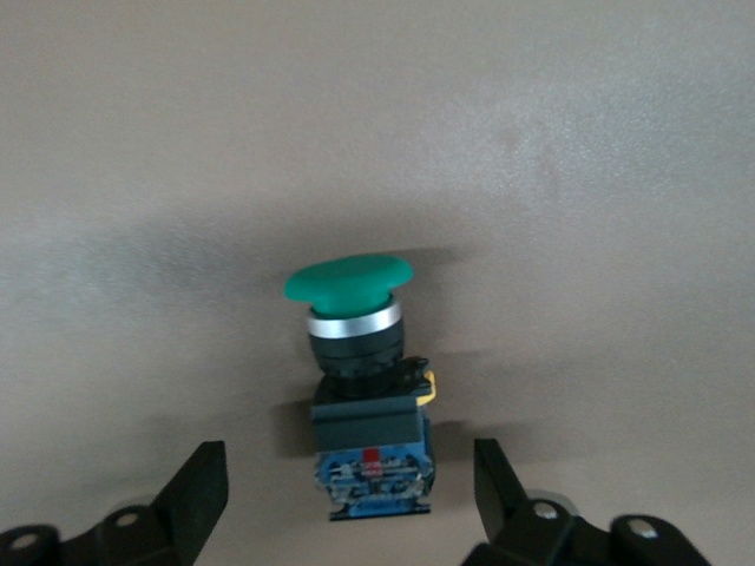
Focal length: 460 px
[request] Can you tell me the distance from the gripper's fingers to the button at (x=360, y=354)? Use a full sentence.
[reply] From the end effector fingertips to the button at (x=360, y=354) it is 0.054 metres.
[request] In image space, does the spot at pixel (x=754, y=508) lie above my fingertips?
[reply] No.
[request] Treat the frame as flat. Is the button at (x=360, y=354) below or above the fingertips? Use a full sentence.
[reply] The button at (x=360, y=354) appears above the fingertips in the frame.
